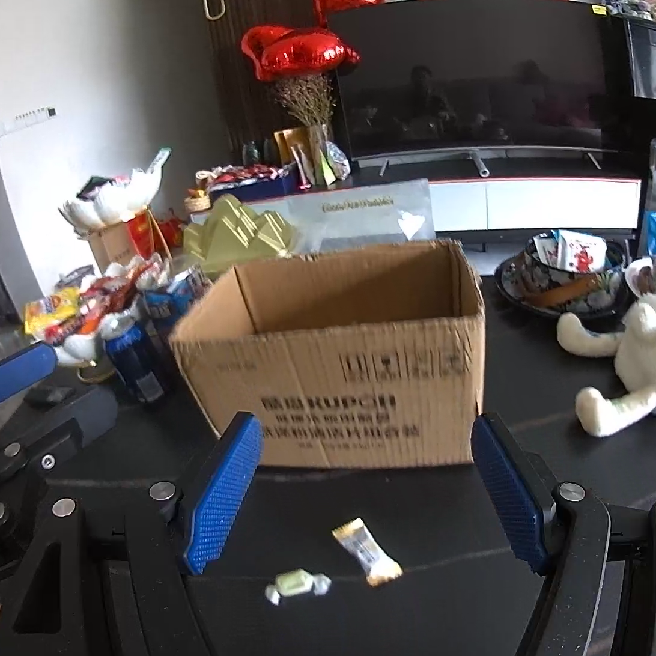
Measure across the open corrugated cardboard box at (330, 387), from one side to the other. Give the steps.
True span ≈ 20.5 cm
Edges: (322, 254), (336, 468)
Span in the image = √((336 − 322)² + (468 − 254)²) = 214 px
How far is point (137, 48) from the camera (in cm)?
196.5
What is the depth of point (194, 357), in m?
0.257
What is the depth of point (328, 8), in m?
1.175
